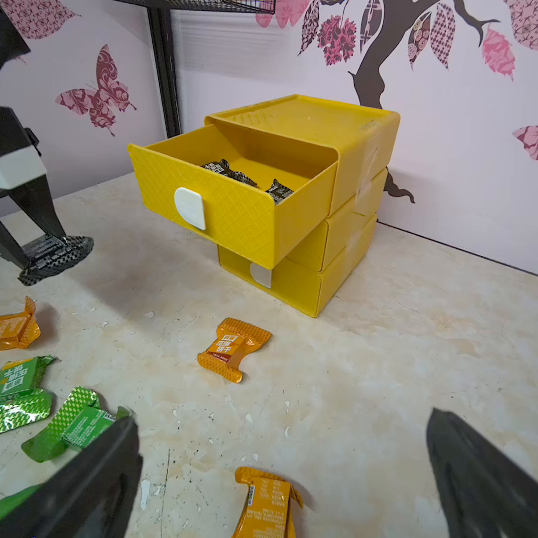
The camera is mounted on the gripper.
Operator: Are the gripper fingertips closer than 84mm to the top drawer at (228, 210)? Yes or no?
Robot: no
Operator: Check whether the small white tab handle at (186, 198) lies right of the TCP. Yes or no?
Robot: no
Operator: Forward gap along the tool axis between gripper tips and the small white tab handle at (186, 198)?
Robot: It's 0.204m.
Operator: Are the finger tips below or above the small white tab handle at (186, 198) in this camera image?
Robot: In the camera image, the finger tips are below the small white tab handle at (186, 198).
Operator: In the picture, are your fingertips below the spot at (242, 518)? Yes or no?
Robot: No.
